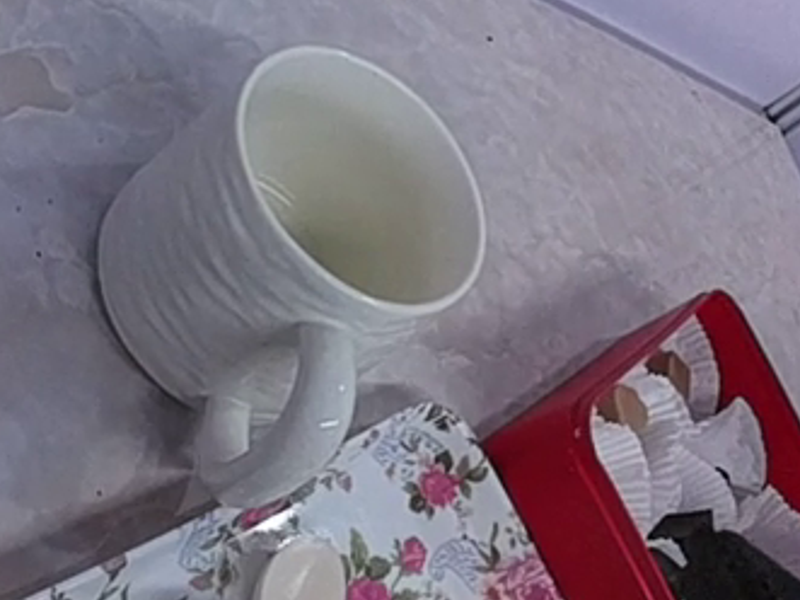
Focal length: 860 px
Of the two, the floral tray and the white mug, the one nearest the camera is the white mug.
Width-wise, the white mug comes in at 8.4 centimetres.
